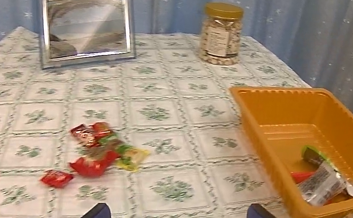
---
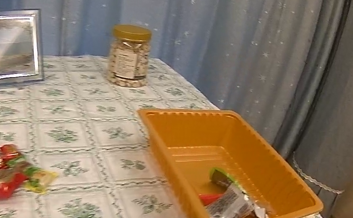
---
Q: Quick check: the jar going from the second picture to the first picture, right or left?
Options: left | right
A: right
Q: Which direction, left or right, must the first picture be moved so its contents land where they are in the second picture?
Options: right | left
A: left
